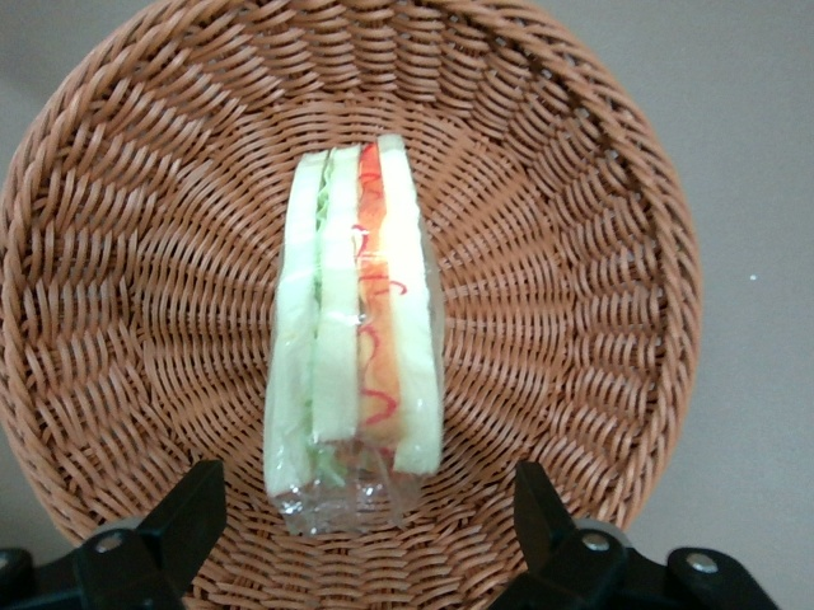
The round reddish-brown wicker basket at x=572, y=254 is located 145 mm from the end effector's fingertips.
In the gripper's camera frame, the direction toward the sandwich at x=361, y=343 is up.
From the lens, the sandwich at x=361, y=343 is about 149 mm away.
